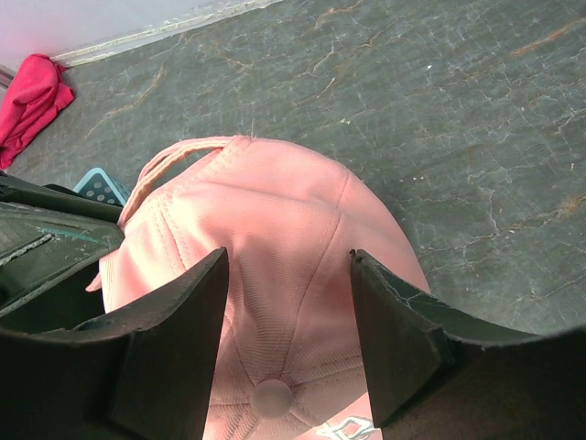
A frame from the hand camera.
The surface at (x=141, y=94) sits 22.2 inches from the camera.
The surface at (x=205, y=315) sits 4.3 inches from the camera.
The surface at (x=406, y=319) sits 3.1 inches from the camera.
